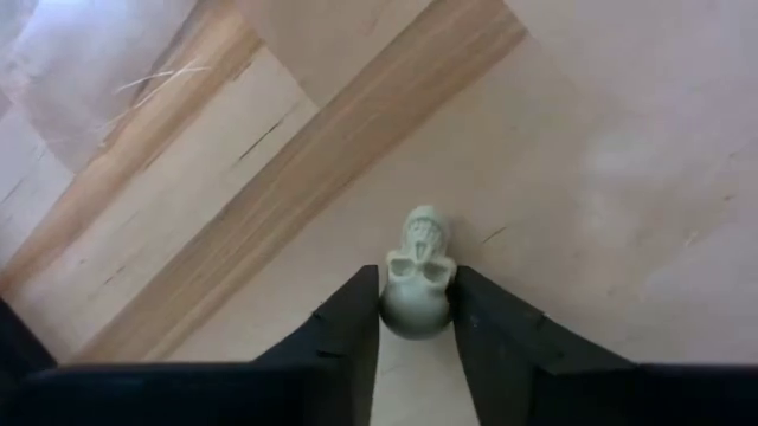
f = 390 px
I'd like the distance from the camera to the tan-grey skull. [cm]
8.9
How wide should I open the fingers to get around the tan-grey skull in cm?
1.6
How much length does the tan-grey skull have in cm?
3.4
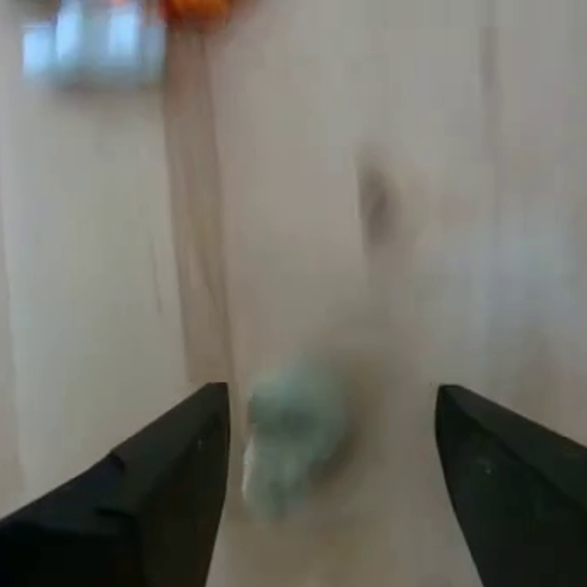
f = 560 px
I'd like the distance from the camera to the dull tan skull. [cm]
12.5
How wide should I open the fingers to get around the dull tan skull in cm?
2.2
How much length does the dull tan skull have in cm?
3.3
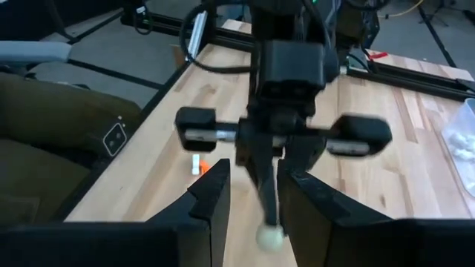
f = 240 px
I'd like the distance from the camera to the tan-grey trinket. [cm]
18.0
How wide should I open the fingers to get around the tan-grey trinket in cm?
2.1
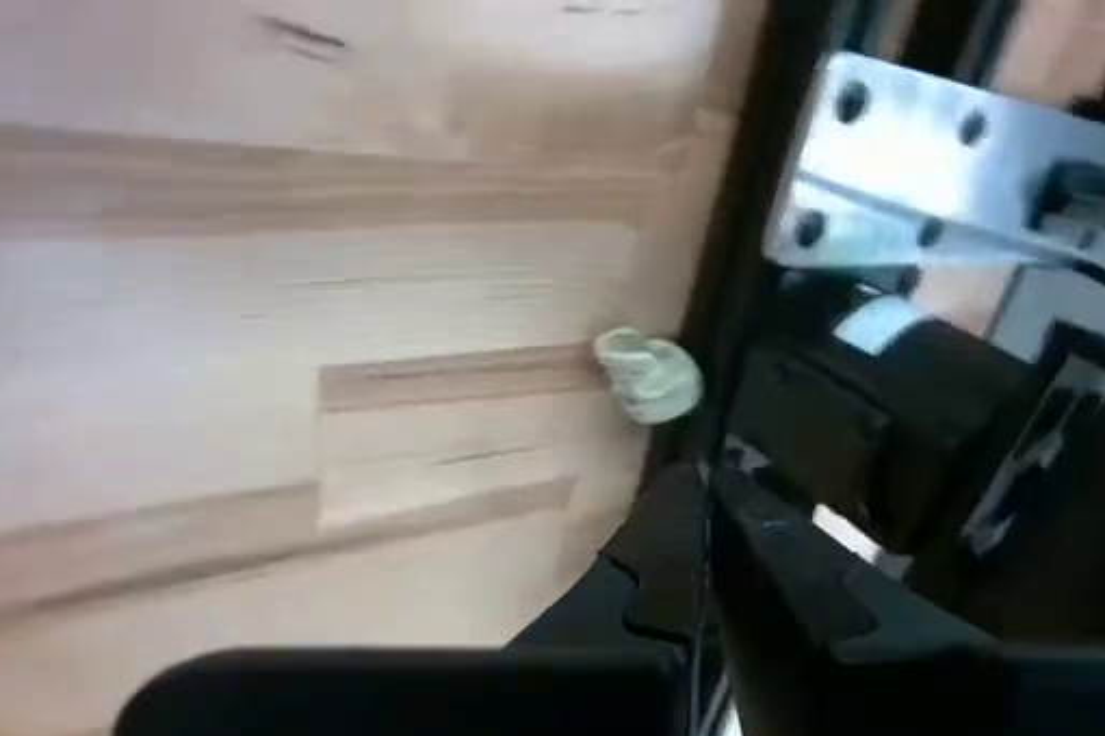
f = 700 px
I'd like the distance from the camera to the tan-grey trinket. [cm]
18.4
